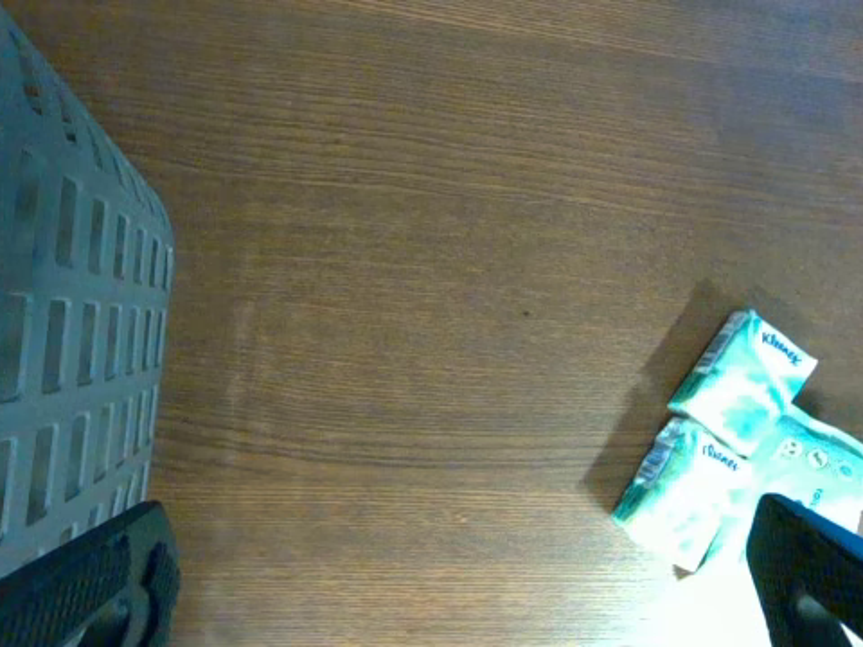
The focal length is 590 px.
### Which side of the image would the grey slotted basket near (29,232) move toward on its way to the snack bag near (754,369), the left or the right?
right

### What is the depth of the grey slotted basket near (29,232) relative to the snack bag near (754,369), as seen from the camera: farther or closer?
closer

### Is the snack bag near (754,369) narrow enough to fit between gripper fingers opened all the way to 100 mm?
yes

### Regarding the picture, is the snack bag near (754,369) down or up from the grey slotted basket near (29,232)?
down

